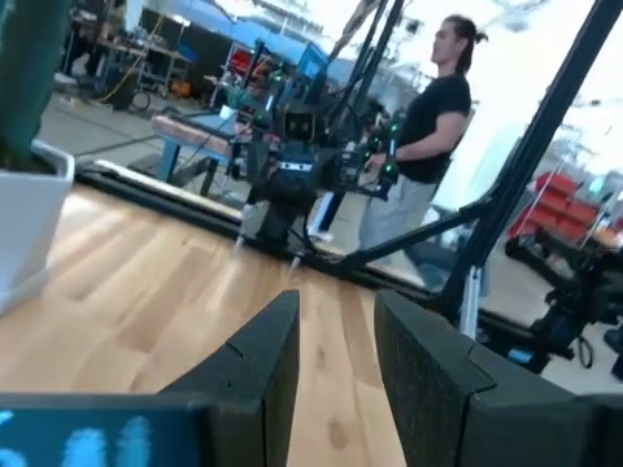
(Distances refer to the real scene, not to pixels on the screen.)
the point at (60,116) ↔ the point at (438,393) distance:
470.0 centimeters.
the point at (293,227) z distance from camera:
78.2 centimeters.
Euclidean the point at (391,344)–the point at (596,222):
545.1 centimeters.
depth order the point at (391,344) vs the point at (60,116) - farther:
The point at (60,116).
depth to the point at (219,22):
453.4 centimeters.
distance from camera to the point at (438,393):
6.9 centimeters.
